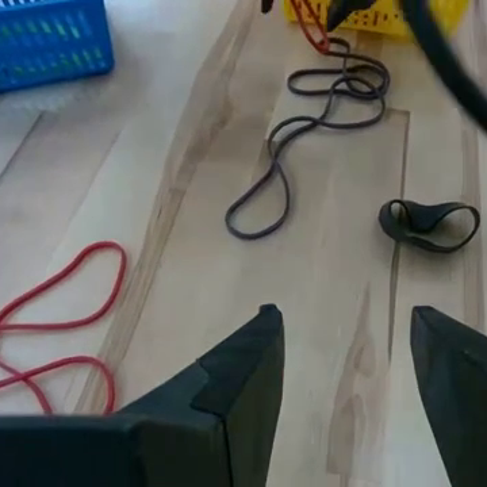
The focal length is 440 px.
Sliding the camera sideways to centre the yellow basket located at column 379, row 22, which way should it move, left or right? Right
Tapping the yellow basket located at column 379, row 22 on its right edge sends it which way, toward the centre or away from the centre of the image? Toward the centre
